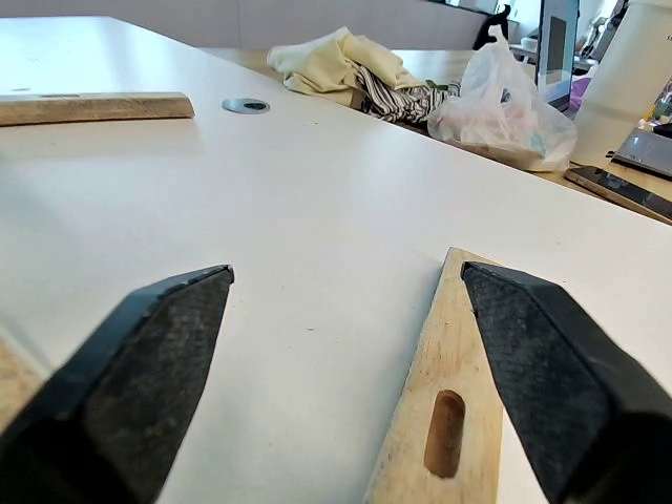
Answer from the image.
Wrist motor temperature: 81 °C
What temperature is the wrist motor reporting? 81 °C
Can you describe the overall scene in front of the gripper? Two black gripper fingers hover over a white tabletop with pale wooden pieces lying on it, one of which has an oblong slot. Beyond the white surface are a heap of cloth, a translucent plastic bag, a phone and part of a screen.
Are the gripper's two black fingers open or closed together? Open, spread apart
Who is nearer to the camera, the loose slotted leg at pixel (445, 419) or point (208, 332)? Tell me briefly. Point (208, 332), it seems.
